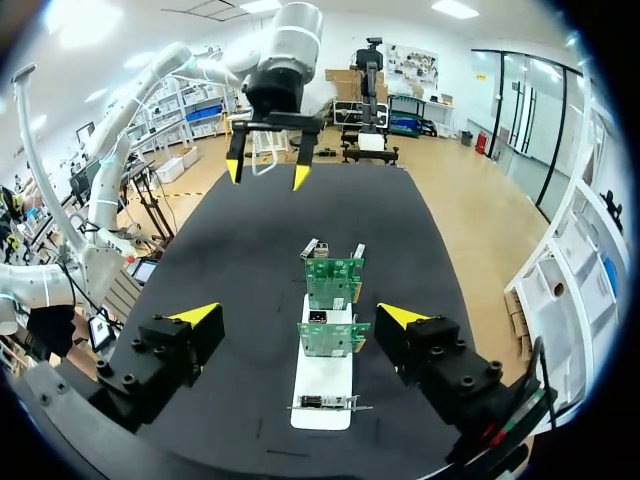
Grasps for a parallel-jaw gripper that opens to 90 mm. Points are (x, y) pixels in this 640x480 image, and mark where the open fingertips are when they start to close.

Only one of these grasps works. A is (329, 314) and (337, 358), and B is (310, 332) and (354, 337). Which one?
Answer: A

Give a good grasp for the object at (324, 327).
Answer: [[288, 338], [372, 328]]

